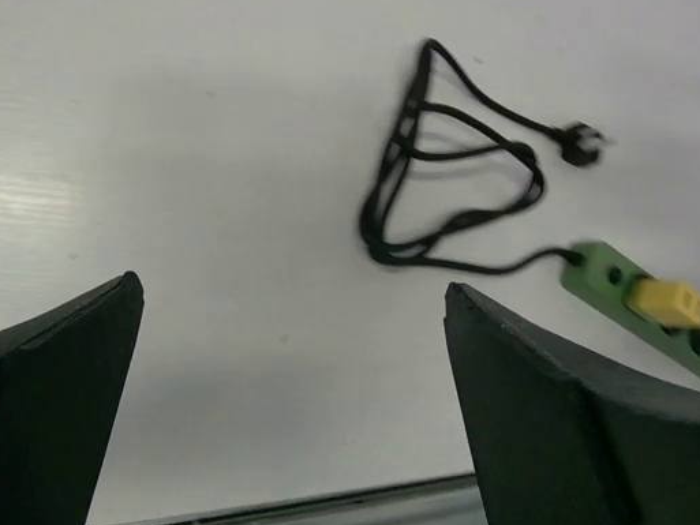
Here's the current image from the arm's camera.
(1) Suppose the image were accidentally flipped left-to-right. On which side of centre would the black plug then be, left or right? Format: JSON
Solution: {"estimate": "left"}
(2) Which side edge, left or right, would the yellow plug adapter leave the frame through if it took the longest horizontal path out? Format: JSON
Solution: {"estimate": "left"}
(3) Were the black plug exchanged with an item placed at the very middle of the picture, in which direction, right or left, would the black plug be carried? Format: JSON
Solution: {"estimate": "left"}
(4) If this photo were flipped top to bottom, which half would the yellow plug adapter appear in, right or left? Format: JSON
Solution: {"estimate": "right"}
